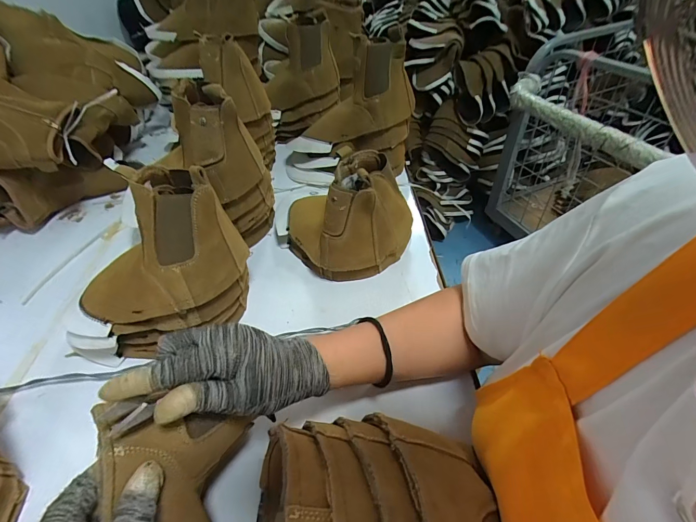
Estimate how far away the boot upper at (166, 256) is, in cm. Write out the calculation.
Edges: (82, 292), (247, 291)
Physical size ≈ 19.5 cm
Apparent size = √((247 − 82)² + (292 − 291)²) = 165 px
Focal length ≈ 340 px
Depth = focal length × physical size / apparent size = 340 × 19.5 / 165 = 40.2 cm
